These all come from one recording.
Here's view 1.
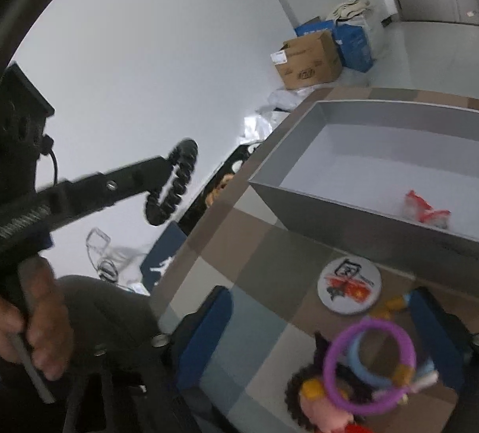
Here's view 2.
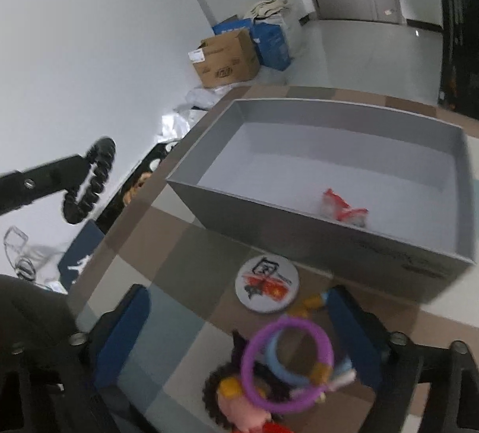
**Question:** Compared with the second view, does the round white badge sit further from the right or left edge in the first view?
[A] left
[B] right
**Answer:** [A] left

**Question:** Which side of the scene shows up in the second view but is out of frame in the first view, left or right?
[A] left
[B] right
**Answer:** [B] right

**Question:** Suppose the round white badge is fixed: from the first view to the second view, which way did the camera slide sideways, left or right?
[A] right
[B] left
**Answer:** [A] right

